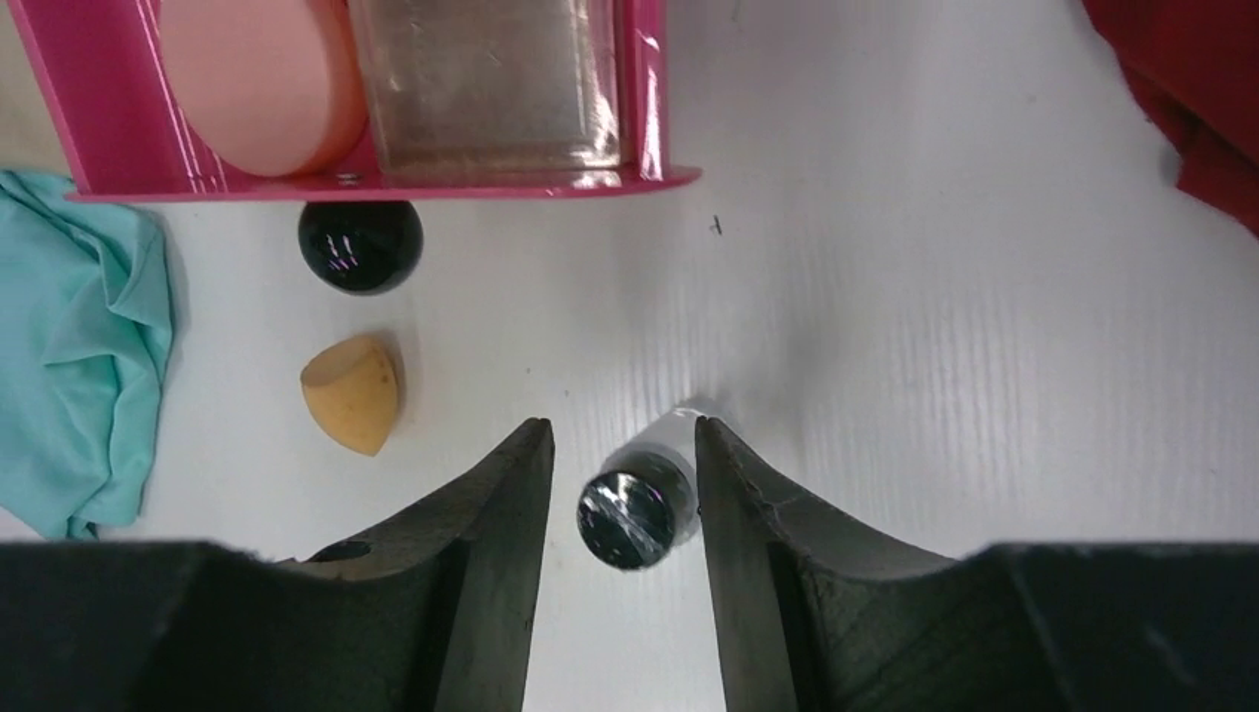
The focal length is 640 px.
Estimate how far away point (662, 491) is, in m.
0.178
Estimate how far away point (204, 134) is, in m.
0.172
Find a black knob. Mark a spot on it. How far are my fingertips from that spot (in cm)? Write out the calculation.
Where the fingertips would meet: at (619, 430), depth ≈ 15.0 cm
Black knob: at (360, 238), depth ≈ 15.8 cm
Forward = object depth − fingertip depth = 15.8 − 15.0 = 0.8 cm
Right of the fingertips ≈ -6.4 cm
Down from the fingertips ≈ -4.7 cm
Total distance = √(forward² + right² + down²) = √(0.8² + (-6.4)² + (-4.7)²) = 8.0 cm
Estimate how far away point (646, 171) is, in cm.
13.1
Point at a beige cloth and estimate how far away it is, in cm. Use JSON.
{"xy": [33, 152], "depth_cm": 35.0}
